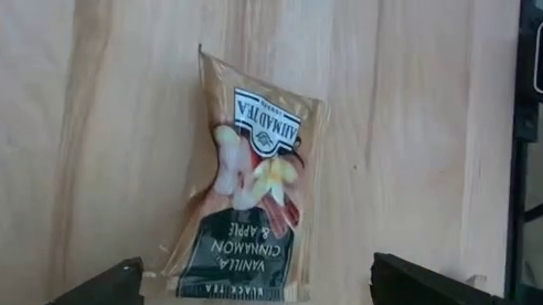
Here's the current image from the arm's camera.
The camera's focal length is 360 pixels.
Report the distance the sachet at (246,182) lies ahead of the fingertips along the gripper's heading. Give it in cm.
1.1 centimetres
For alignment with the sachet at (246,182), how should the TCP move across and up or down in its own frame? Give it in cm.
0.2 centimetres left and 2.3 centimetres up
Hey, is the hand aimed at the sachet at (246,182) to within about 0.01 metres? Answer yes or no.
no
